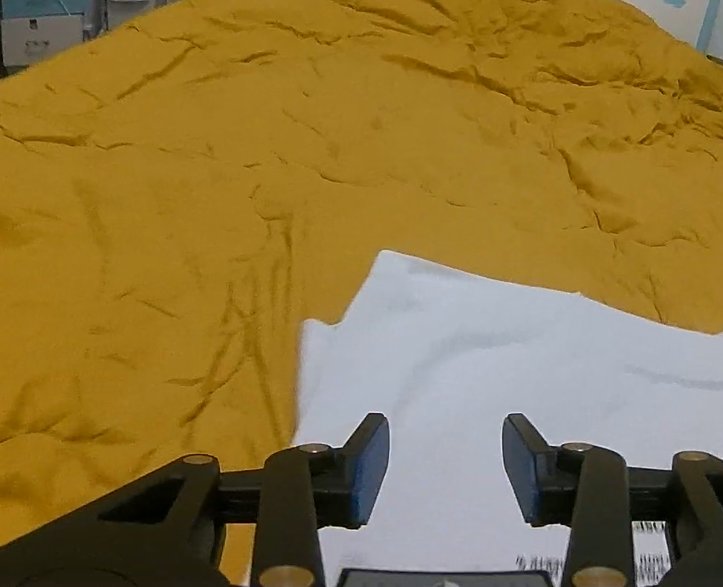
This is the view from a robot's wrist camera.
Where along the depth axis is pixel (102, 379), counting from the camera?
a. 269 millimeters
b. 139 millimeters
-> a
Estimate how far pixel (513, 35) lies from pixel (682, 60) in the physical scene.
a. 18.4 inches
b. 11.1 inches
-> a
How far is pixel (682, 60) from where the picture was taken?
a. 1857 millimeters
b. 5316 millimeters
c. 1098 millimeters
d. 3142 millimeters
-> c
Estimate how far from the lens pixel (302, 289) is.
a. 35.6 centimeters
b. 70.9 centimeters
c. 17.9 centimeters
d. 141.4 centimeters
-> a
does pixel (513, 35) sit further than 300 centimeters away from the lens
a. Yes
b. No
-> b
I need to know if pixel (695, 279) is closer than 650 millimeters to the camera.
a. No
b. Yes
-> b
